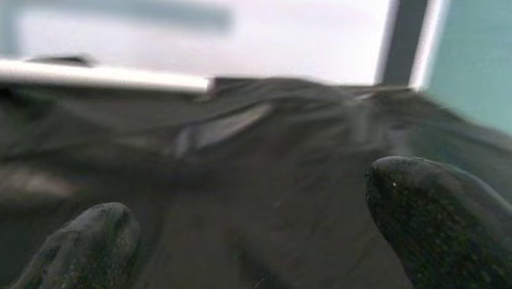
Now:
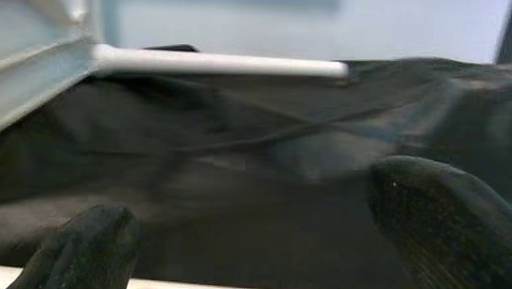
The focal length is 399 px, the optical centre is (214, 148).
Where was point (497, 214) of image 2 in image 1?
on the gripper
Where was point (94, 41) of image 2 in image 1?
out of view
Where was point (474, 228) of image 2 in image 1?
on the gripper
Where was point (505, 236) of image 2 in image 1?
on the gripper
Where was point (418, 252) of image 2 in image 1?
on the gripper
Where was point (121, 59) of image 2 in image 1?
out of view
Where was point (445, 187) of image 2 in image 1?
on the gripper
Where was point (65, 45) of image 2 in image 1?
out of view
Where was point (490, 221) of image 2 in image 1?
on the gripper
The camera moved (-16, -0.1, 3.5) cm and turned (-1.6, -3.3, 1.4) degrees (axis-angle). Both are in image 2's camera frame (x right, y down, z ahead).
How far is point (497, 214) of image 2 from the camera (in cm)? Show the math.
Match in image 1: it moves with the camera, so can't triangulate
Depth by eye ≈ 6.6 cm
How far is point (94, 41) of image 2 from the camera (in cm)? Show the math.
Match in image 1: out of view, so can't triangulate
Depth by eye ≈ 54.5 cm
